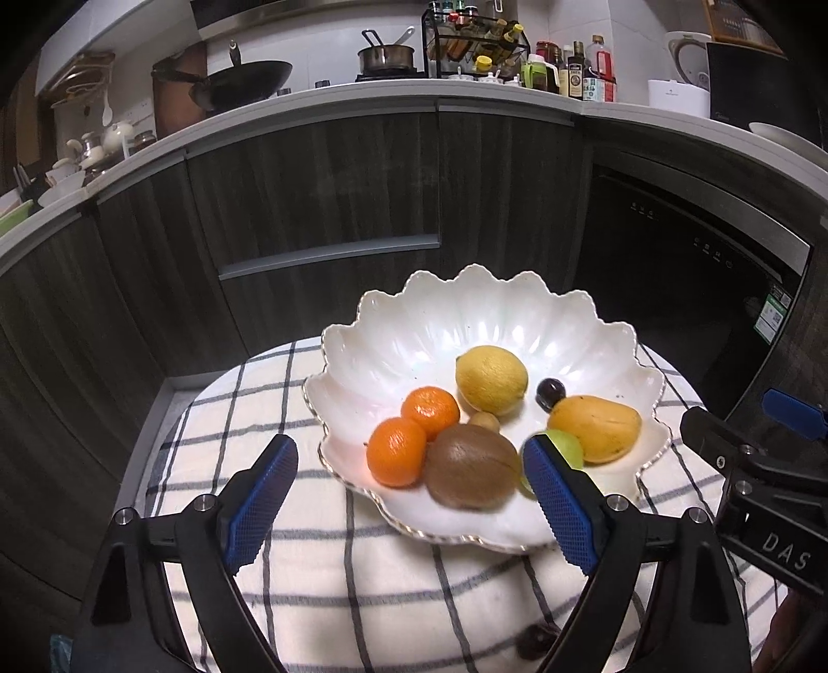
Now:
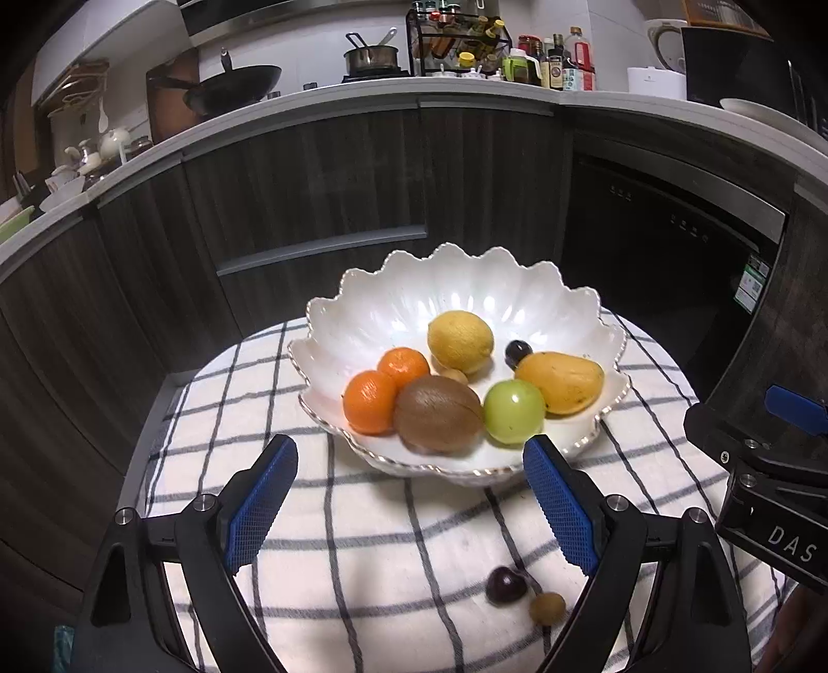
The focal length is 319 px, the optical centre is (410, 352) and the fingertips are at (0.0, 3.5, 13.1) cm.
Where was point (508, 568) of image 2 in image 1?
[540, 626]
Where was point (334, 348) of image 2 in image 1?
[352, 383]
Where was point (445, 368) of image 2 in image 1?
[476, 411]
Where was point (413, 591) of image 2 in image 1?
[441, 649]
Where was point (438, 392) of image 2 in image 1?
[474, 447]
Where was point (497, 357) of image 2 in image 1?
[528, 396]
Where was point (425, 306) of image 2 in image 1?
[450, 335]
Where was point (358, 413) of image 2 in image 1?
[385, 468]
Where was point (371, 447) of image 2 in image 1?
[399, 507]
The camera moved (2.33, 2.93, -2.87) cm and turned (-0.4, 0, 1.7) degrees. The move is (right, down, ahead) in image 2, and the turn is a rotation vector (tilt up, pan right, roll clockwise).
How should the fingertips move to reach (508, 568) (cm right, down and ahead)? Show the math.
Same point in image 1: (540, 626)
Lens distortion: too large to triangulate
Depth ≈ 15.2 cm
Right of the camera ≈ 5.9 cm
Down from the camera ≈ 13.0 cm
From the fingertips = (right, down, depth) - fingertips = (5.9, 13.0, 15.2) - (0.0, 3.5, 13.1) = (5.9, 9.5, 2.1) cm
If I closed now, would that point be between the fingertips? no
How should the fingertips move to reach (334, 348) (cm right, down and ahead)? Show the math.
Same point in image 1: (352, 383)
Lens distortion: small
Without the rotation = (352, 383) rotated by (0.4, 0, -1.7) degrees = (353, 382)
Disparity in y = 382 - 348 = 34 px
Pixels from centre = 382 - 352 = 30 px
Depth = (focal length · move down - pixels from centre · move ahead) / disparity = (319 · 2.93 - 30 · (-2.87)) / 34 = (934.67 - (-86.1)) / 34 = 1020.77 / 34 = 30.0 cm
Right of the camera ≈ -7.3 cm
Down from the camera ≈ -0.3 cm
From the fingertips = (right, down, depth) - fingertips = (-7.3, -0.3, 30.0) - (0.0, 3.5, 13.1) = (-7.3, -3.8, 16.9) cm
If I closed now, would that point be between the fingertips? no
